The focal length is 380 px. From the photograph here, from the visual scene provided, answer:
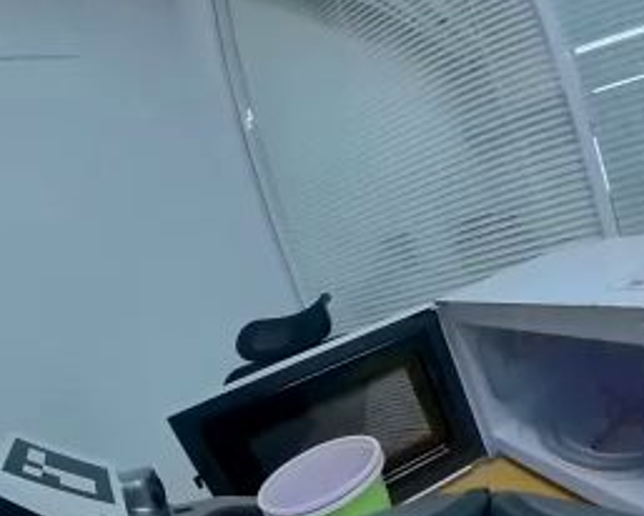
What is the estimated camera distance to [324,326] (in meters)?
1.160

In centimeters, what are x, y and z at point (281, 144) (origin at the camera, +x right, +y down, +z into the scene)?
(-15.6, -40.9, 143.1)

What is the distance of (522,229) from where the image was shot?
856 millimetres

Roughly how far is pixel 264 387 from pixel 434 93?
0.855 metres

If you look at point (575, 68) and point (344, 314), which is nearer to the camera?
point (575, 68)

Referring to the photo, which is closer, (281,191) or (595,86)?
(595,86)

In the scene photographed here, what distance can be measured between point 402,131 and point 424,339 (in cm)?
75.9

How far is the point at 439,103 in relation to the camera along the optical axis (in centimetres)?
95.8

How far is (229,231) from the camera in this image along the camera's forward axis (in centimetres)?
161.1

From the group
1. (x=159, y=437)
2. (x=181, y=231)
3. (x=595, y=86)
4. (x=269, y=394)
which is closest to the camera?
(x=269, y=394)

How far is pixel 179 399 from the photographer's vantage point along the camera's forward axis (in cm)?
136.0

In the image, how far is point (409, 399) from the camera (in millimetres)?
489

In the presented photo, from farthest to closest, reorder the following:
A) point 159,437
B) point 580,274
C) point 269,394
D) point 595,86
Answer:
point 159,437, point 595,86, point 269,394, point 580,274

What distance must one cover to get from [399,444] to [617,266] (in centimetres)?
38.2

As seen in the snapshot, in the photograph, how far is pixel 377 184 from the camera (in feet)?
3.800

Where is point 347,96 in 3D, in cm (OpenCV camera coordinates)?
(5.5, -50.3, 117.9)

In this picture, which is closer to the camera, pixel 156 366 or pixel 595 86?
pixel 595 86

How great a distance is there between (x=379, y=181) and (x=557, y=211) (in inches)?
21.31

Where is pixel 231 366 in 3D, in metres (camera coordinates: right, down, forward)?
(-0.352, 0.398, 1.469)

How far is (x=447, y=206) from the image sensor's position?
3.281ft

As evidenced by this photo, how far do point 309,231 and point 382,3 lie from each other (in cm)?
77.9

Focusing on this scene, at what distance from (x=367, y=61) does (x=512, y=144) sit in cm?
52.5

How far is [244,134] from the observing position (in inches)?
62.01
